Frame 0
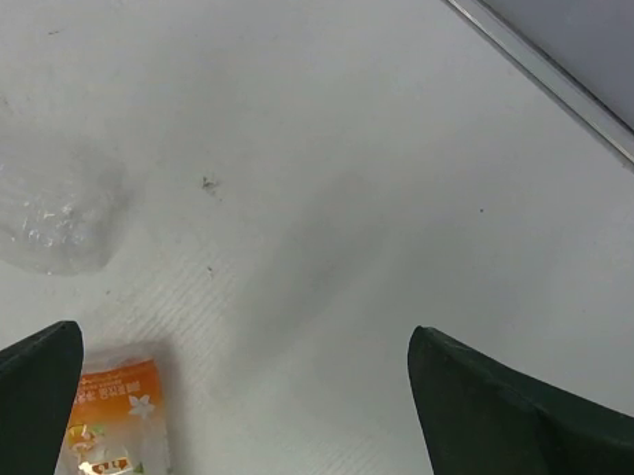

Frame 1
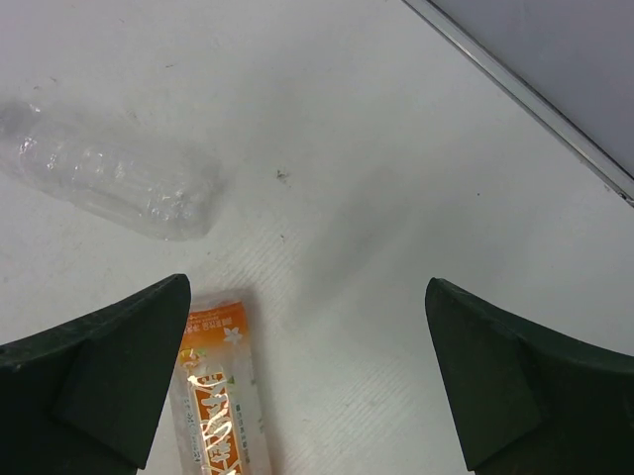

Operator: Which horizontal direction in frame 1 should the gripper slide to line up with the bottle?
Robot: Left.
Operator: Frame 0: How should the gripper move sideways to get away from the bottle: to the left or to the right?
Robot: Right.
